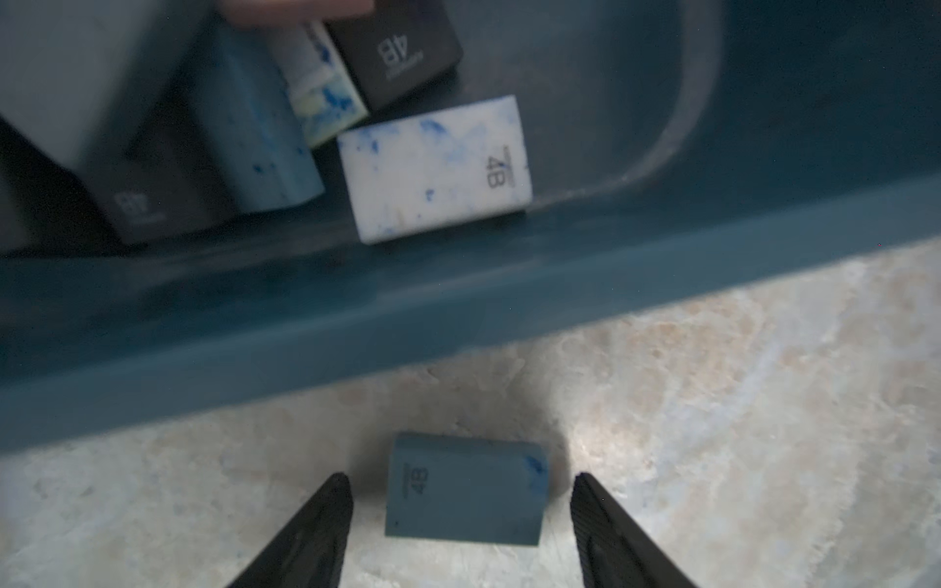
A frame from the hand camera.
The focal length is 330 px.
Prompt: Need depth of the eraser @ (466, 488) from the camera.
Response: 9.1 cm

